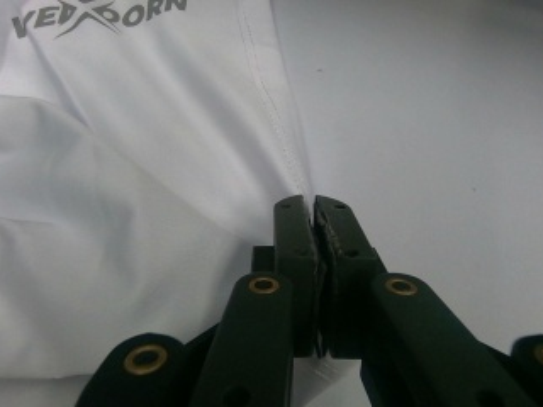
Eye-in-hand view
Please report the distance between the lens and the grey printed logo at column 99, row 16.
13.6 cm

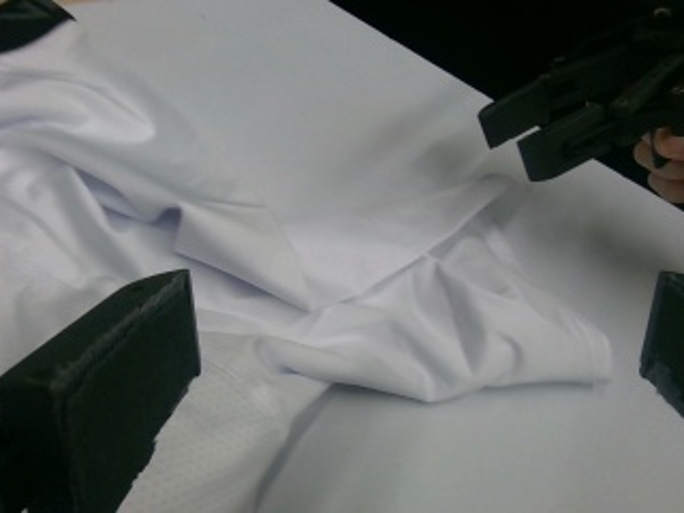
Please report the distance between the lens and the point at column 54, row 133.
23.3 cm

